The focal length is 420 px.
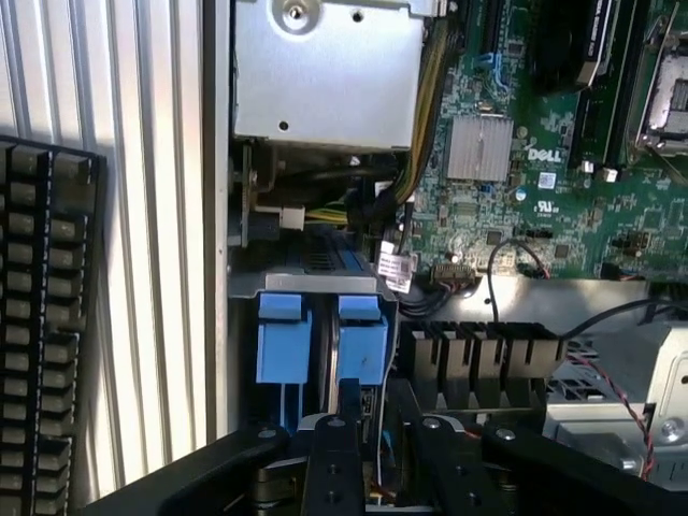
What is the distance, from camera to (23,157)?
10.14 inches

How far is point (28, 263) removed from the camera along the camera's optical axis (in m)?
0.27

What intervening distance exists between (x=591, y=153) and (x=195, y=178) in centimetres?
28.3

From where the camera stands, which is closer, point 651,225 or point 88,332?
point 88,332

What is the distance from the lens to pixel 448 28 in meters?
0.21

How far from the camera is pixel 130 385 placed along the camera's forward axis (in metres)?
0.34

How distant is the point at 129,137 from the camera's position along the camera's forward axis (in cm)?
29.5

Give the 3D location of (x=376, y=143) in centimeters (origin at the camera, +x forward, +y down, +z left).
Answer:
(15.1, -4.3, -1.2)

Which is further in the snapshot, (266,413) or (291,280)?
(266,413)

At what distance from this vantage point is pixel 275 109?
0.14 meters

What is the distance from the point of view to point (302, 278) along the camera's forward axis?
16.9 centimetres

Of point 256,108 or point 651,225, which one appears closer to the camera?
point 256,108

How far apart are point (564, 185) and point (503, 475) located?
281mm

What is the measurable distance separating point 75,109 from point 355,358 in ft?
0.86

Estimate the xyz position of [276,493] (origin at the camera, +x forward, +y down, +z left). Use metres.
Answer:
(0.096, 0.053, 0.015)

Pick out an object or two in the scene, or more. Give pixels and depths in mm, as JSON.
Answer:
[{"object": "disk", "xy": [348, 355], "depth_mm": 178}, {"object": "green motherboard", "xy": [538, 183], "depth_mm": 316}]

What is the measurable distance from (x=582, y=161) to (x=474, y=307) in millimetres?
135

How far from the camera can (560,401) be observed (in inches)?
10.74
